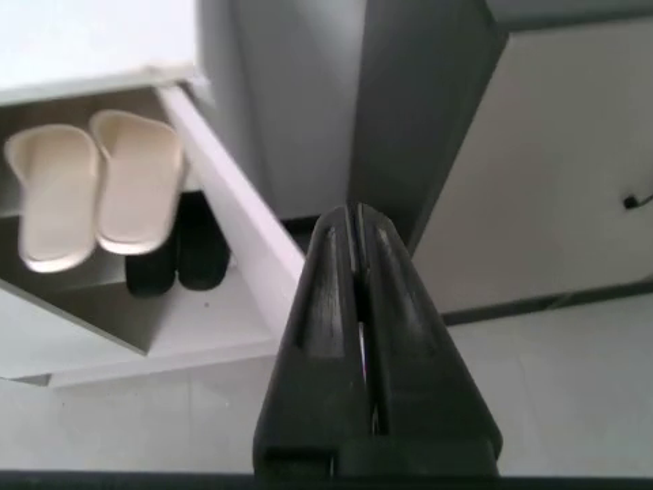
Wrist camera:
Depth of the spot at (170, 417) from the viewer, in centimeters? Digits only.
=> 99.4
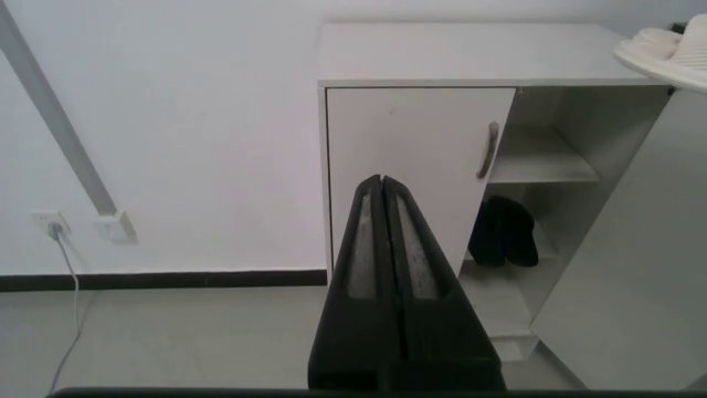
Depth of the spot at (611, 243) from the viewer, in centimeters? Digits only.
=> 70.1
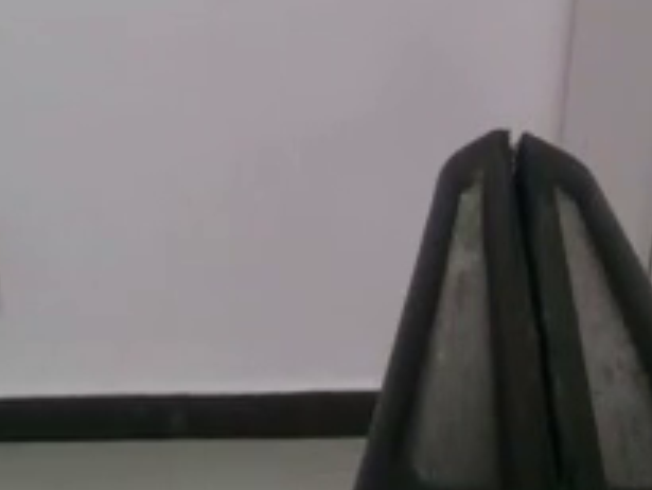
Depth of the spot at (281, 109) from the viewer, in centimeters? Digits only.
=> 99.5
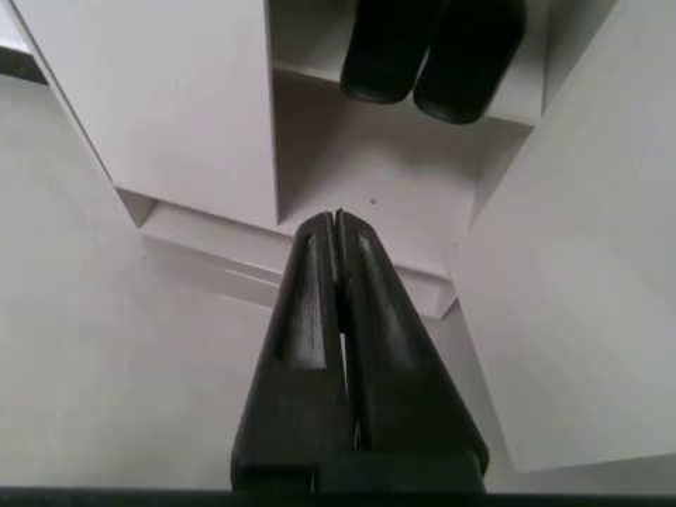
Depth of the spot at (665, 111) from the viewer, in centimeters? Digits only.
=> 30.3
